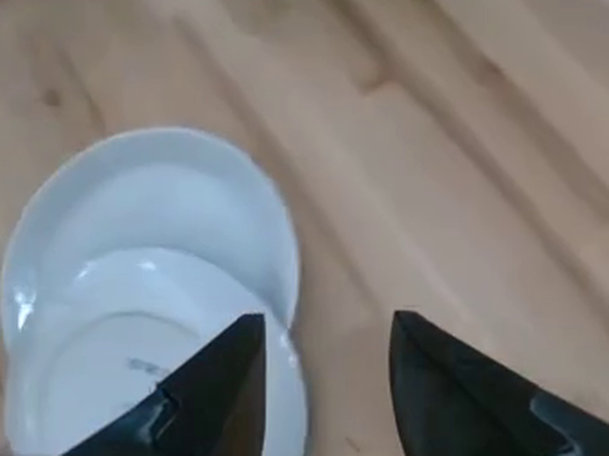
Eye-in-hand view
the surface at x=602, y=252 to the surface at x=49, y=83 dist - 0.453 metres
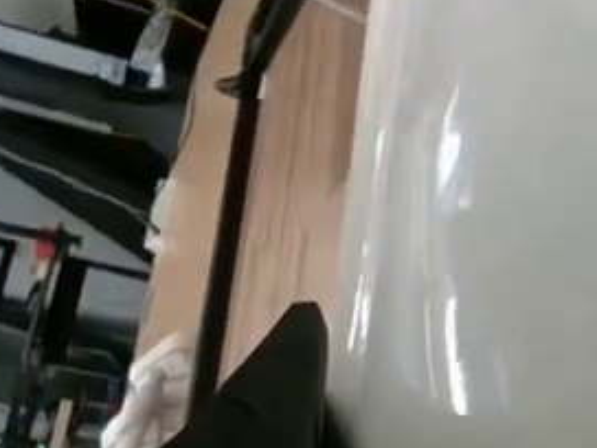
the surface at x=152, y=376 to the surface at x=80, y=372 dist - 2.804 metres
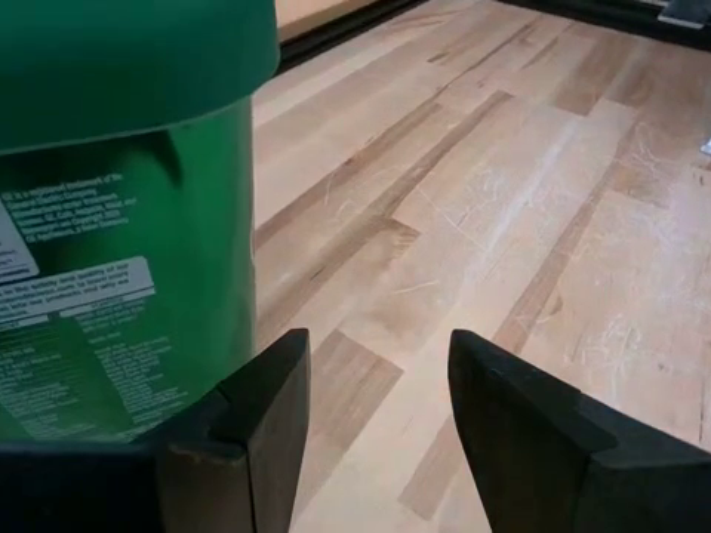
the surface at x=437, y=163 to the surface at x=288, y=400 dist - 0.340 metres
